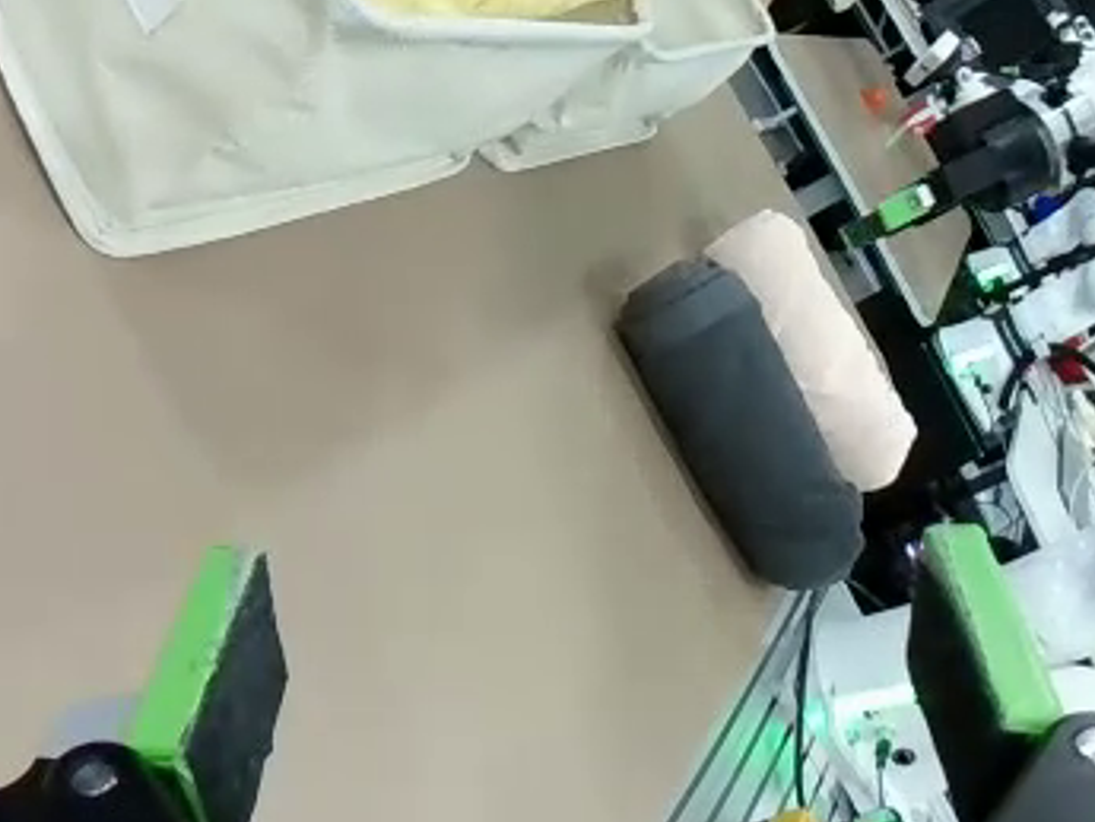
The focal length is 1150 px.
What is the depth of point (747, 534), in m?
0.647
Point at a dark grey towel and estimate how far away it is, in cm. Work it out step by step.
Location: (703, 353)
Edge pixels: (661, 273), (826, 581)
Span in pixels = sqrt((826 - 661)**2 + (581 - 273)**2) = 349 px
Real span ~ 20.4 cm
Distance from the camera = focal length * real span / span in pixels = 1150 * 20.4 / 349 = 67.2 cm
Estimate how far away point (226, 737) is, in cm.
11.2
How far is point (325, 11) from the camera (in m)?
0.325
